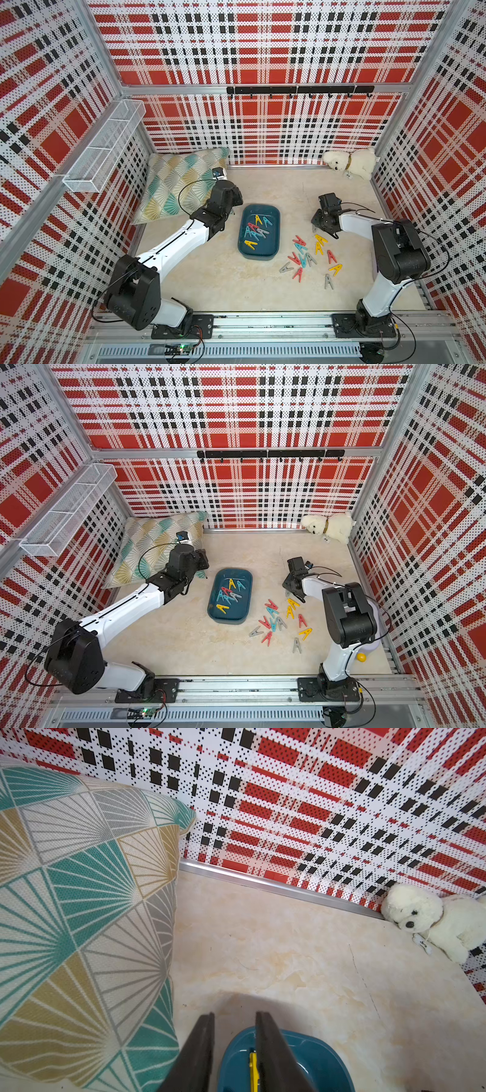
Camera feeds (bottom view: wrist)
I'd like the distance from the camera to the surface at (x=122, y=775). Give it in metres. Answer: It's about 0.361 metres away.
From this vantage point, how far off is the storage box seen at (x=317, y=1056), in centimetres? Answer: The camera is 28.2 centimetres from the storage box seen at (x=317, y=1056).
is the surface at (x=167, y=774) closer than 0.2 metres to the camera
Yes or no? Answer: no
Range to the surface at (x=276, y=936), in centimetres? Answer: I'd say 43.3 centimetres.
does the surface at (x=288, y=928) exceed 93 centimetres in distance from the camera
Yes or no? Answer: no
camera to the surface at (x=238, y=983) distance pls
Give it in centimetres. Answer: The camera is 34.8 centimetres from the surface at (x=238, y=983).
